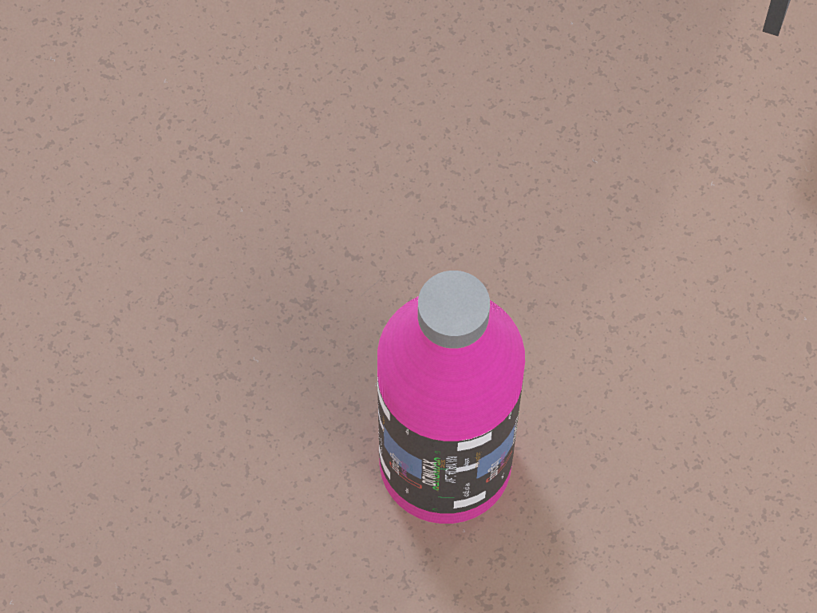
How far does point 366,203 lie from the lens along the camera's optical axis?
1.17 m

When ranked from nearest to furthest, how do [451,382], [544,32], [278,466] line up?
[451,382] → [278,466] → [544,32]

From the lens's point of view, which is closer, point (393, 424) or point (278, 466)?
point (393, 424)

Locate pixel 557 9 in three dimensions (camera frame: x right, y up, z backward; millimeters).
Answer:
(80, 160, -1217)

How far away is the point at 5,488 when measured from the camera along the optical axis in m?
1.10

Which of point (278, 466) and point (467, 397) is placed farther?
point (278, 466)

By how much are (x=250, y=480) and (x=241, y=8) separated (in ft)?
0.88

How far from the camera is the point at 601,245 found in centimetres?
115.9

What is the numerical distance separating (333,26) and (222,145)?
9.2 cm

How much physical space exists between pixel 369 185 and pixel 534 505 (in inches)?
7.59

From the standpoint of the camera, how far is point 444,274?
946 millimetres

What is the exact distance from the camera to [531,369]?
1130 mm

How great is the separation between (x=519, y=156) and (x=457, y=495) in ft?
0.68

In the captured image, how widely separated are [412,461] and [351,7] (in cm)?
29.8

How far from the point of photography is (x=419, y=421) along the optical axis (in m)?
0.98

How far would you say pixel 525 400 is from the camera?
3.686ft

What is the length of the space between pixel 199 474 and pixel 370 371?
0.10 meters

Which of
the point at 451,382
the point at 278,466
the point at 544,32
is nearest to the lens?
the point at 451,382

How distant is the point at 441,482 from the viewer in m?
1.04

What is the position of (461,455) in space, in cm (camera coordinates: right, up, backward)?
(2.4, -6.7, -101.3)

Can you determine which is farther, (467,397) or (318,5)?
(318,5)

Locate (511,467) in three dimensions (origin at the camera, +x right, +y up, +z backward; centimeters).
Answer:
(4.9, -7.7, -109.1)

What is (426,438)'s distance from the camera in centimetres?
99.8
